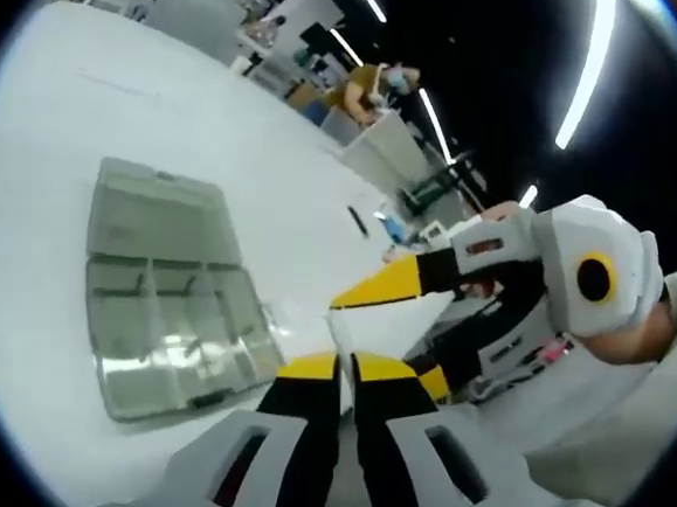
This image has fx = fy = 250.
| point (349, 61) vs point (280, 363) farther | point (349, 61) |
| the box at (167, 290) distance to camera (centimetres) | 19.5 |
| farther from lens, point (316, 49) or point (477, 171) | point (477, 171) |
| point (408, 264) depth from viewpoint (centimetres) | 11.9 |
